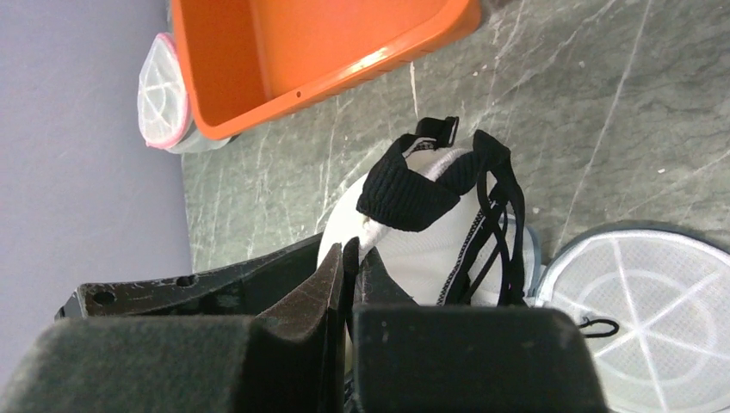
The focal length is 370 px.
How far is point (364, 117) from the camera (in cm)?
45.0
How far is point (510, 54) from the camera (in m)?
0.35
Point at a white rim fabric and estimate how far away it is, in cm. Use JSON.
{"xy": [163, 105], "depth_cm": 52.1}
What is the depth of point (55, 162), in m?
0.57
